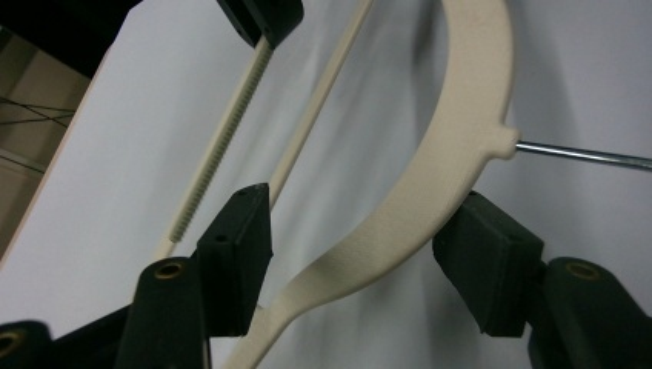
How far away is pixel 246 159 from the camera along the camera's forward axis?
0.664ft

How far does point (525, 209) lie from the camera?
0.372ft

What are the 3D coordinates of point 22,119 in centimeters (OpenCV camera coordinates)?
(-124.9, -27.0, 136.0)

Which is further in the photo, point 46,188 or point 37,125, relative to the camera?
point 37,125

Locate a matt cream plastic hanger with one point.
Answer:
(452, 154)

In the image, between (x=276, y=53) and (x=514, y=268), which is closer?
(x=514, y=268)

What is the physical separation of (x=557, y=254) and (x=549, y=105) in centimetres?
5.6

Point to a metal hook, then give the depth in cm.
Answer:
(585, 156), 10.9 cm

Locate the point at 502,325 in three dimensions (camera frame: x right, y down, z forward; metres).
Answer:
(0.038, 0.030, 0.071)

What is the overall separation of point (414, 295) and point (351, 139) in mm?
80

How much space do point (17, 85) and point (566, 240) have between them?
1883 millimetres

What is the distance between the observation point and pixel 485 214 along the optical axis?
7.8 cm

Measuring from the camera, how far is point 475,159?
83 millimetres

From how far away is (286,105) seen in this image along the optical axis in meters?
0.203

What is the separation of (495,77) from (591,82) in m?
0.057

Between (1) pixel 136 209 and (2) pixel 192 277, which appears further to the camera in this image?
(1) pixel 136 209

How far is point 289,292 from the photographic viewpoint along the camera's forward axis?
0.098 metres

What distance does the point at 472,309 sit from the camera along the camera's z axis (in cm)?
7.8

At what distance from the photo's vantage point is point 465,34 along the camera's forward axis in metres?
0.097
